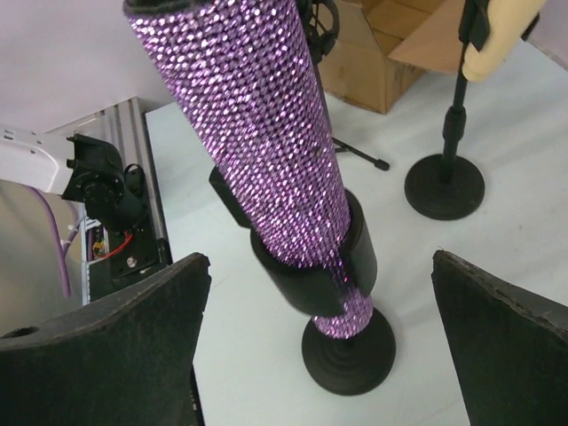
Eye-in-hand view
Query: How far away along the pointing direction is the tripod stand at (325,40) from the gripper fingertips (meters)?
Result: roughly 0.258 m
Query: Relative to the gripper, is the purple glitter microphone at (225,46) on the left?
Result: yes
